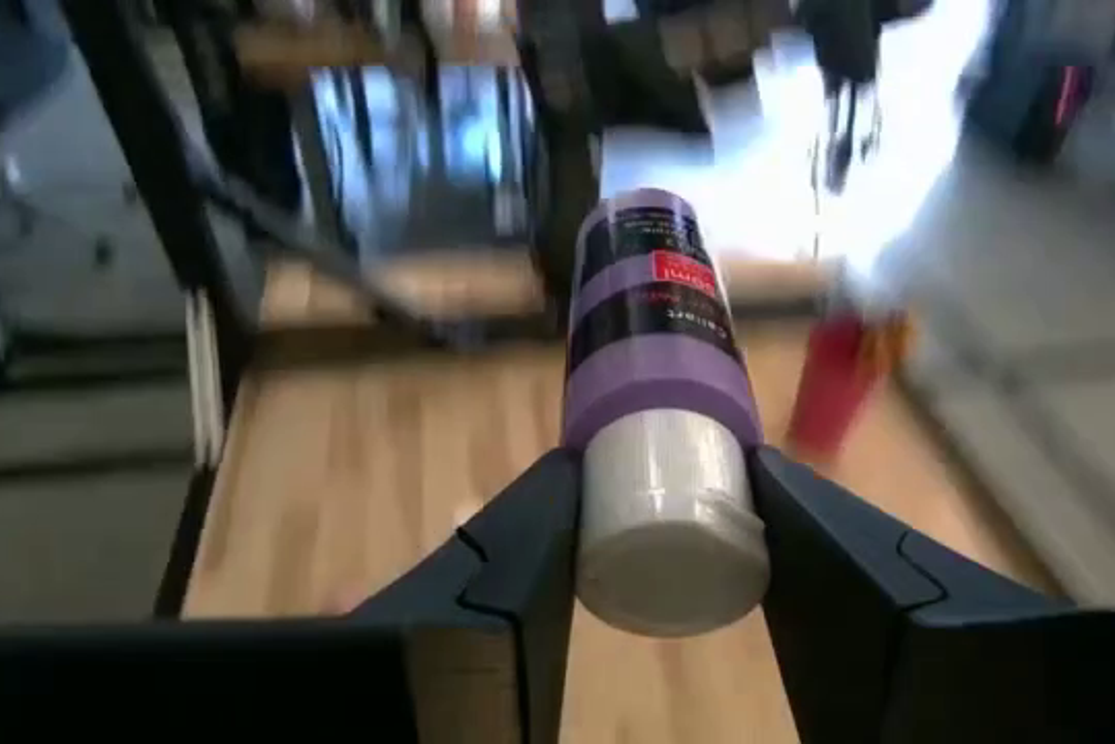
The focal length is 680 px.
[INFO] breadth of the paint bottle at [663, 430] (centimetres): 2.9
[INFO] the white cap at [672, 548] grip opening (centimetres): 2.4
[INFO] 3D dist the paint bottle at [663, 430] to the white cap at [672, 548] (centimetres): 1.7
